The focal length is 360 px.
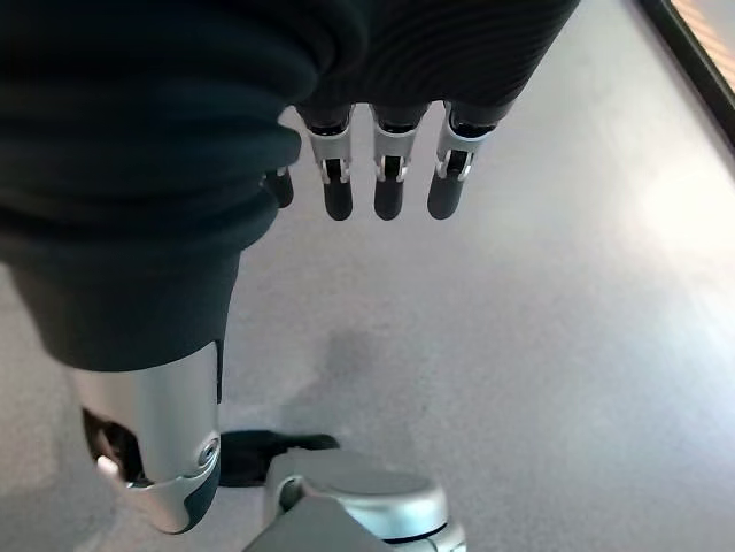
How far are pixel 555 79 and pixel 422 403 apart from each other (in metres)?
0.751

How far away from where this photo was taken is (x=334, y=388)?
0.567 metres

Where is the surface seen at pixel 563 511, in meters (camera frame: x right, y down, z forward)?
(0.326, 0.334, 0.560)

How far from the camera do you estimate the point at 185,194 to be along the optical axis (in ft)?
0.216

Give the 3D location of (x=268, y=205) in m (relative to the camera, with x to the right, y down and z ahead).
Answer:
(-0.018, -0.020, 0.080)

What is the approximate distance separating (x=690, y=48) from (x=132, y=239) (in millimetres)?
1263

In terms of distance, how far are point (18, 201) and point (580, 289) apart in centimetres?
76.6

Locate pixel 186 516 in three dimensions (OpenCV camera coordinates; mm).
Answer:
(-58, 78, 127)

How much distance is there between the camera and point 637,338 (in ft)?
2.138

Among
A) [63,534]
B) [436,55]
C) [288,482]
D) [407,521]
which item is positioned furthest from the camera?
[63,534]

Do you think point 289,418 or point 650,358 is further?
point 650,358

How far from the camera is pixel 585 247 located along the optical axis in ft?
2.253

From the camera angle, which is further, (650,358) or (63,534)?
(650,358)

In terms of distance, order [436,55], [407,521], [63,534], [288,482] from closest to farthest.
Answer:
[436,55] → [407,521] → [288,482] → [63,534]

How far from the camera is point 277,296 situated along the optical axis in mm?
596

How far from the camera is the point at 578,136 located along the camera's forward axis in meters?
0.756

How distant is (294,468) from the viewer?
1.037 ft

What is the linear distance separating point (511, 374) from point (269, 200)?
2.025 ft

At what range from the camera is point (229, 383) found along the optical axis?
551mm

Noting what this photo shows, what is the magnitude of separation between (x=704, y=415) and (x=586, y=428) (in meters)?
0.237

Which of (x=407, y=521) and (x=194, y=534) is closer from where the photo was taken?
(x=407, y=521)

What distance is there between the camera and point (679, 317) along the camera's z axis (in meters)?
0.674

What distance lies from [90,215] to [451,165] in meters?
0.139
